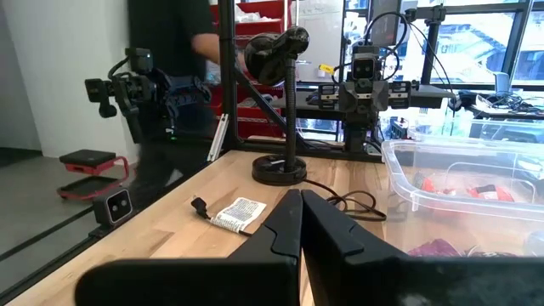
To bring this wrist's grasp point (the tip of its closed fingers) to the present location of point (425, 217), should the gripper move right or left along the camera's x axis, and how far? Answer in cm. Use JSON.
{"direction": "right", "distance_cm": 11.9}

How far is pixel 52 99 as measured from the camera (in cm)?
284.1

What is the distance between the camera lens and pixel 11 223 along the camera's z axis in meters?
1.887

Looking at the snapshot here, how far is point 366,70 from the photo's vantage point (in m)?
0.571

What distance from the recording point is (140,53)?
0.689 m

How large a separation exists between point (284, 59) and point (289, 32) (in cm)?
5.6

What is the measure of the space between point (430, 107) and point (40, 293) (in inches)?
49.18

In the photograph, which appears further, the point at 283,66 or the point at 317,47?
the point at 317,47

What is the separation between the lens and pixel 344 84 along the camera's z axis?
22.13 inches

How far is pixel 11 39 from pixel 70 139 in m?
1.082

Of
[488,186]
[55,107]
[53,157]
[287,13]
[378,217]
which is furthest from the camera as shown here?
[53,157]

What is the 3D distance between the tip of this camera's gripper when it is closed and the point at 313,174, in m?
0.548

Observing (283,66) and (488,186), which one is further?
(283,66)

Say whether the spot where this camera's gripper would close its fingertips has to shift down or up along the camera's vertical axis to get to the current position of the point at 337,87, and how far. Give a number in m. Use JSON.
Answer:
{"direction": "up", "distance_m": 0.159}

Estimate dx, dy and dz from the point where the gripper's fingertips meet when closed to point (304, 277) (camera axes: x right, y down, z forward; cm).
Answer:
(2.3, 13.3, 22.6)

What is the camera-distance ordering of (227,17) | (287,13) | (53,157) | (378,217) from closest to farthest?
(378,217) < (227,17) < (287,13) < (53,157)

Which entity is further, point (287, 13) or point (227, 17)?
point (287, 13)

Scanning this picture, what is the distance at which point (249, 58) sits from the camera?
0.657 m

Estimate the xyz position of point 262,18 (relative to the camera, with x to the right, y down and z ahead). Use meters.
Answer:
(-0.131, -1.162, 2.365)

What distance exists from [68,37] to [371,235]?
10.935 ft

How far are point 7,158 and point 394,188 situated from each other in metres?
4.312

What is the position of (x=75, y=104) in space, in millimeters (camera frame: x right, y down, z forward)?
(-2076, -494, 2799)

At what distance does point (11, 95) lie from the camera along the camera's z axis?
3020 millimetres

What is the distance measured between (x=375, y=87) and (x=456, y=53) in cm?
355.7

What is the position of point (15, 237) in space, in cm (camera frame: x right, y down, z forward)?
(-167.1, 53.9, 174.2)

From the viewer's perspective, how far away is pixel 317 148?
2.520ft

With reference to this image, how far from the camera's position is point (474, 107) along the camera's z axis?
2.227m
